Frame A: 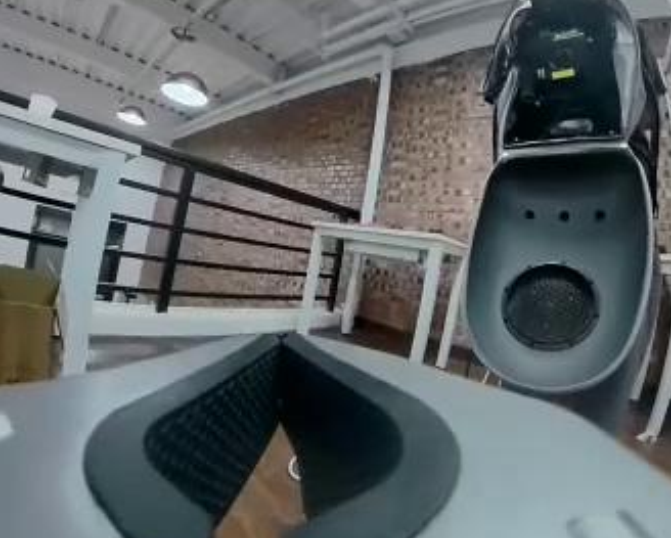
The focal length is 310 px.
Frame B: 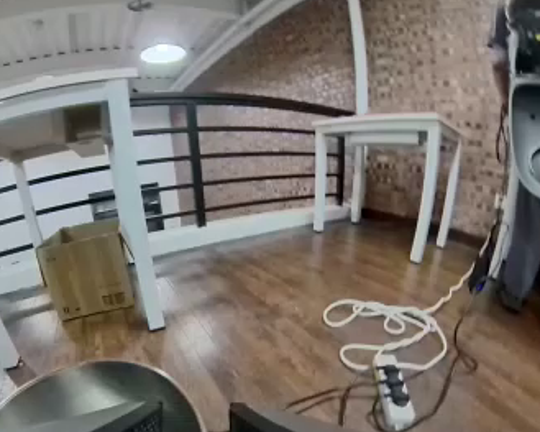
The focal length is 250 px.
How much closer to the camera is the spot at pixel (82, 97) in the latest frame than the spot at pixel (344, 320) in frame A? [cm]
212 centimetres.
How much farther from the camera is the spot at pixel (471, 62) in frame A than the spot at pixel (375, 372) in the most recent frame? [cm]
170 centimetres.
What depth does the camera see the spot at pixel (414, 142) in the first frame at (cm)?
Around 262 centimetres.
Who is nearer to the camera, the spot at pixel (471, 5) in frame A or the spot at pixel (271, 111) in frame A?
The spot at pixel (471, 5) in frame A.
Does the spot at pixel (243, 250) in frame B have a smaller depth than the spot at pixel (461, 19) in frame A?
Yep.
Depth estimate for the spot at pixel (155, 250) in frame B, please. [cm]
Around 152 centimetres.
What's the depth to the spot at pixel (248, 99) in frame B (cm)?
Around 192 centimetres.
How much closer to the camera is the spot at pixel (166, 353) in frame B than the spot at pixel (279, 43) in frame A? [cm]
279 centimetres.
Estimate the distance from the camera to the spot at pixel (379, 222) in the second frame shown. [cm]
Around 247 centimetres.
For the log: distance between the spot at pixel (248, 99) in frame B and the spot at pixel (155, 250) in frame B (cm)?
Around 131 centimetres.
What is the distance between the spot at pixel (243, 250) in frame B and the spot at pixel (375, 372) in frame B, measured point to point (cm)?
Around 111 centimetres.
